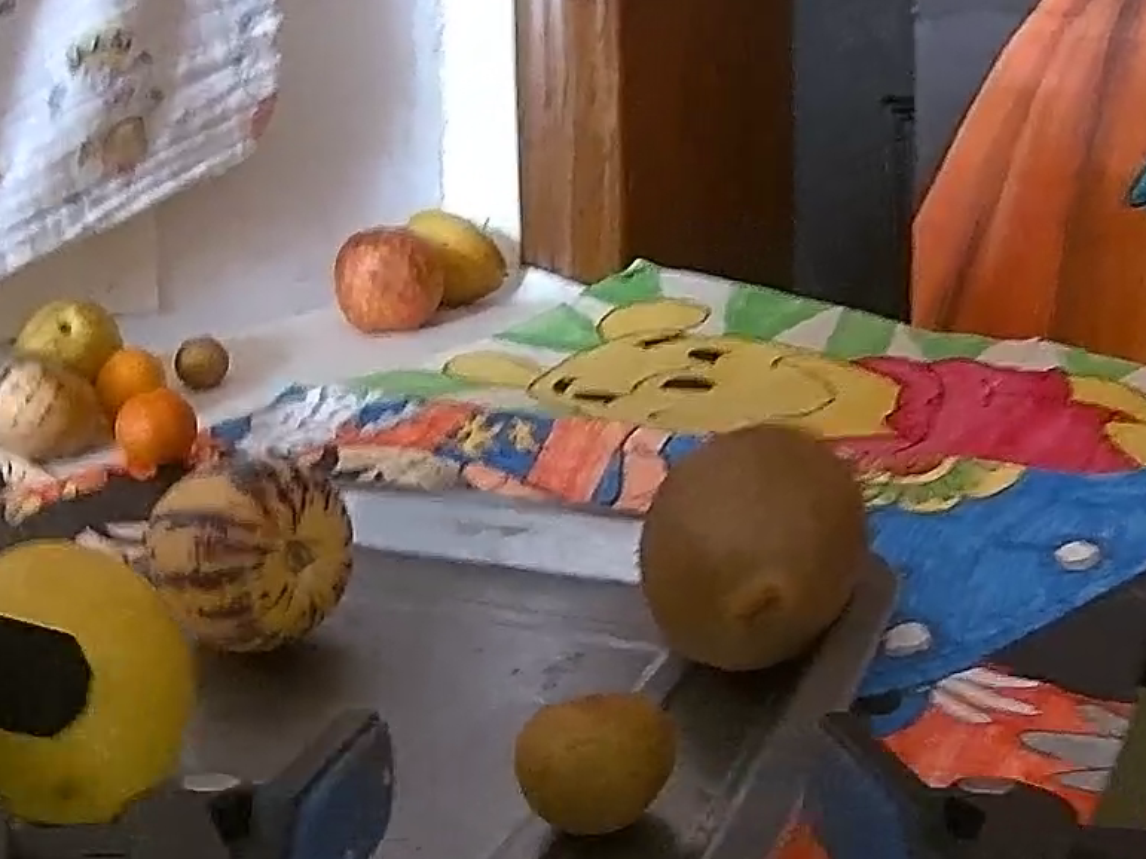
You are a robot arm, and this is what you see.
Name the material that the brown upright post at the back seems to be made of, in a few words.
Wood
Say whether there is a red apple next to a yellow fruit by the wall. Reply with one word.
Yes
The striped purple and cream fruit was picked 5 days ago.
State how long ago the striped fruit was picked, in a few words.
5 days ago
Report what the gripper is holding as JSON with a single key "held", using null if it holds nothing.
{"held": null}
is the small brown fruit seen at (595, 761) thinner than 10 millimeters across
no
